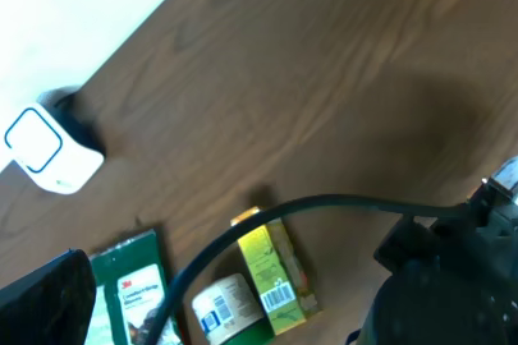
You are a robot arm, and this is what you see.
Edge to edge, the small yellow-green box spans 56 millimetres.
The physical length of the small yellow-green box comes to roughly 107 millimetres.
